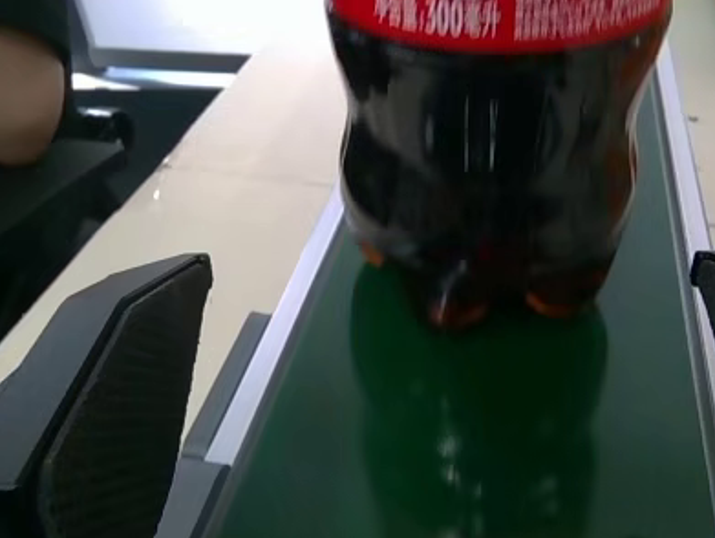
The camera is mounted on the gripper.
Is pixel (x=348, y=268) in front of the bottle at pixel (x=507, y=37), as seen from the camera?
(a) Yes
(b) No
(b)
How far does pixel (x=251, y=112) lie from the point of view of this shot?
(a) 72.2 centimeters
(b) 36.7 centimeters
(b)
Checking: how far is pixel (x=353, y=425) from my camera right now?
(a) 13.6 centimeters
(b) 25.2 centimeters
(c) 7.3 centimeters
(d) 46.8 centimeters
(a)
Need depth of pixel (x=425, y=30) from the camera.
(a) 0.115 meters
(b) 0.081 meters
(a)
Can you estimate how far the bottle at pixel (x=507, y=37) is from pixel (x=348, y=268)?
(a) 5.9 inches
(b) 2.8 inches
(b)
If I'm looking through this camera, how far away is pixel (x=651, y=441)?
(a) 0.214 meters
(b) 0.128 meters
(b)
